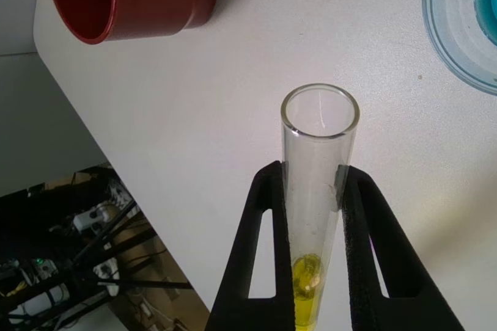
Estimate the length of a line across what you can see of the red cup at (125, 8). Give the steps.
Actual size: about 10.7 cm
Edge pixels: (57, 8), (213, 8)
Apparent size = 213 - 57 = 156 px
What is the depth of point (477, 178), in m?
0.225
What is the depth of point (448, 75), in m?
0.218
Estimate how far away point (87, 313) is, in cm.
254.0
